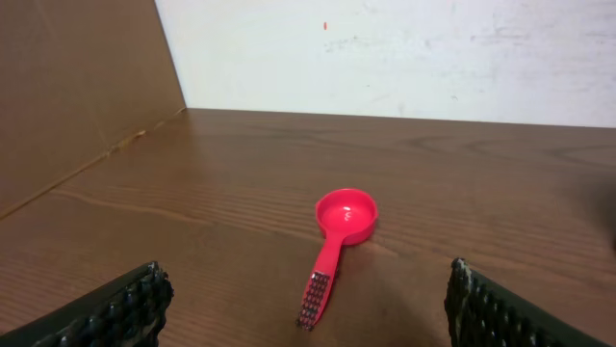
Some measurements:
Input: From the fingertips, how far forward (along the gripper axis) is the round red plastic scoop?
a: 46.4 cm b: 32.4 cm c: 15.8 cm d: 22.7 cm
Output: d
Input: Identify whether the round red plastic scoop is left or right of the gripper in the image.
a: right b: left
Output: a
